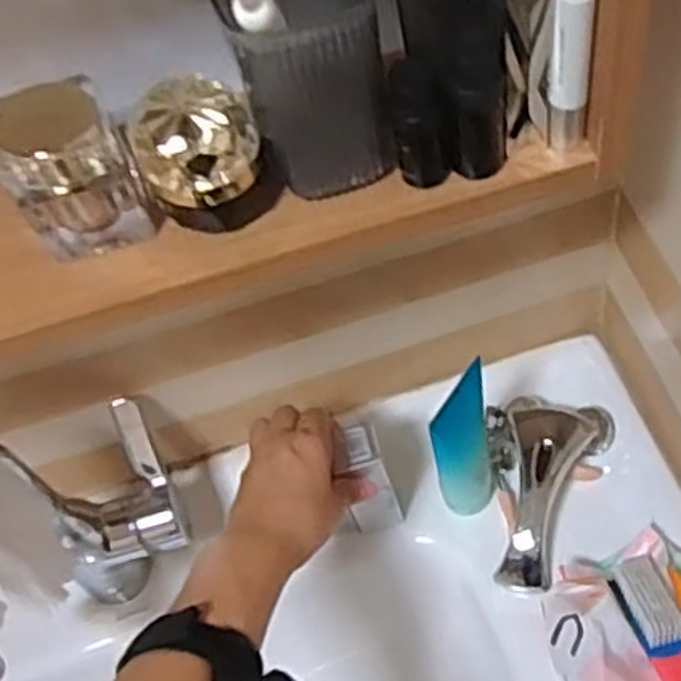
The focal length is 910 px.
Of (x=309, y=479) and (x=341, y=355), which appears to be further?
(x=341, y=355)

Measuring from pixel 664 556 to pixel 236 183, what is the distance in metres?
0.397

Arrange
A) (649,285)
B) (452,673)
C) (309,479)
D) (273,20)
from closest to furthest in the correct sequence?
(273,20), (309,479), (649,285), (452,673)

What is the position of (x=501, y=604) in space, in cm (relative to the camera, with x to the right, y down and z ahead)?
(11.9, 19.6, 64.8)

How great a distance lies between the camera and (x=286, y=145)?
1.299 ft

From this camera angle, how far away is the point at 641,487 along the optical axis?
66.7 cm

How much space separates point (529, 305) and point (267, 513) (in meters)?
0.318

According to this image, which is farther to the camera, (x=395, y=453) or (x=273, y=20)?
(x=395, y=453)

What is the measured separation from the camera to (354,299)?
0.639 m

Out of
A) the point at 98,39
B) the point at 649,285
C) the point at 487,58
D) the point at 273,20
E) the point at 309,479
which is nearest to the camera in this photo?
the point at 273,20

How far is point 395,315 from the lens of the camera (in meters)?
0.738

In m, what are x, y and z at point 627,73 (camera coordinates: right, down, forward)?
(0.119, -0.110, 0.379)

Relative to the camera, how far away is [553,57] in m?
0.385

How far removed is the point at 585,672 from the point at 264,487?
0.240 metres

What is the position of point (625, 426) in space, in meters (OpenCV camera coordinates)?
(0.225, 0.067, 0.693)

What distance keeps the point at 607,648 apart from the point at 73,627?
39.8 centimetres

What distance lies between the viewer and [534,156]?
0.425m

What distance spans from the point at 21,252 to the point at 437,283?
0.304m

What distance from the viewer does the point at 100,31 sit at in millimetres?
433

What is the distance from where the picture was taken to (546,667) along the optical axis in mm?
609

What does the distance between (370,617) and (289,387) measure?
0.197m

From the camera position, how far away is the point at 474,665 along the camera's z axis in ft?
2.185
